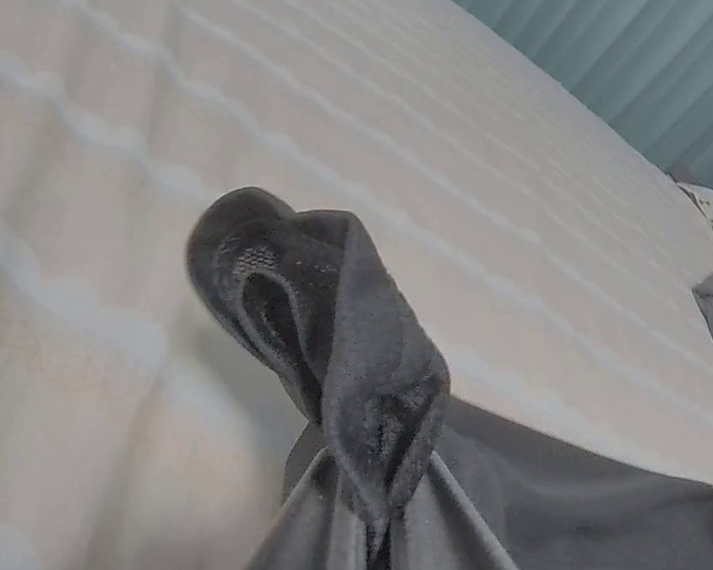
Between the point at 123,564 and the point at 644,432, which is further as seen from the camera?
the point at 644,432

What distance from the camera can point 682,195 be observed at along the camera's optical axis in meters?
1.133

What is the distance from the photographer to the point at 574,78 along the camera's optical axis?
137.3cm

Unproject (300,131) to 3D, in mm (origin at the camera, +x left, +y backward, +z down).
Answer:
(36, -263, -96)

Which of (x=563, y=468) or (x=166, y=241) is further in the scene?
(x=563, y=468)

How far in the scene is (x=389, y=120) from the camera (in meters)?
0.338

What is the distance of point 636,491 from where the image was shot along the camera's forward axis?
0.703ft

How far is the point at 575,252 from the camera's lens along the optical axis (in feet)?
1.255

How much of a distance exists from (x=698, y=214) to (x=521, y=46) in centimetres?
83.1

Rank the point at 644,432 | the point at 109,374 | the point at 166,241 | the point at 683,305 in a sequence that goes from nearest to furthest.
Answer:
the point at 109,374 → the point at 166,241 → the point at 644,432 → the point at 683,305

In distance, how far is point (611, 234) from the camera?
0.484 meters

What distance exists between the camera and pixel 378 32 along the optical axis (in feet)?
1.543

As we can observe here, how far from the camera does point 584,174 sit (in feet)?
1.907

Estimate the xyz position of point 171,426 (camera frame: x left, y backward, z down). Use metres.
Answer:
(0.059, -0.133, 0.046)

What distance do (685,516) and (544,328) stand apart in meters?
0.159

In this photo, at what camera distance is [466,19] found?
3.098 feet

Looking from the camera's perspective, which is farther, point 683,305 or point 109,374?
point 683,305

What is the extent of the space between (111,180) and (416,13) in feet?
2.270

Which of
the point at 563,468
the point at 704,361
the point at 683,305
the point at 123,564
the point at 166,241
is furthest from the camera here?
the point at 683,305

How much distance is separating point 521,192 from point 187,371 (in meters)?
0.349

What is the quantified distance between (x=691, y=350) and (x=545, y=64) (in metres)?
1.334

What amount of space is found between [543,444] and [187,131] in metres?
0.243

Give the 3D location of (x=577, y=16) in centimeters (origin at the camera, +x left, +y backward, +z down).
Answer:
(-76.5, -122.8, -91.2)
